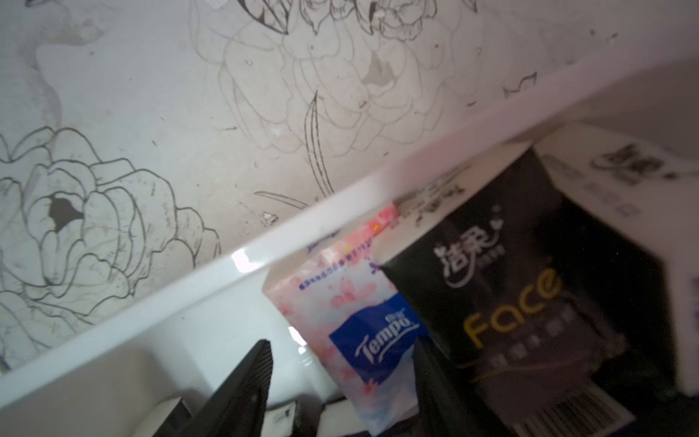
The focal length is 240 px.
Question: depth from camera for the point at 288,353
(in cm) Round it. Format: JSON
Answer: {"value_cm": 12}

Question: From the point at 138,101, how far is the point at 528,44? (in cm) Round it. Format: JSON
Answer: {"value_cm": 17}

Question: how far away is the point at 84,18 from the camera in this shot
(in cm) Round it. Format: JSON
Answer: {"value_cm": 10}

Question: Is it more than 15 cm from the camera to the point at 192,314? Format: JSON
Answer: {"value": false}

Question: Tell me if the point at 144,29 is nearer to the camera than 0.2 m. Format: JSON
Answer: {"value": true}

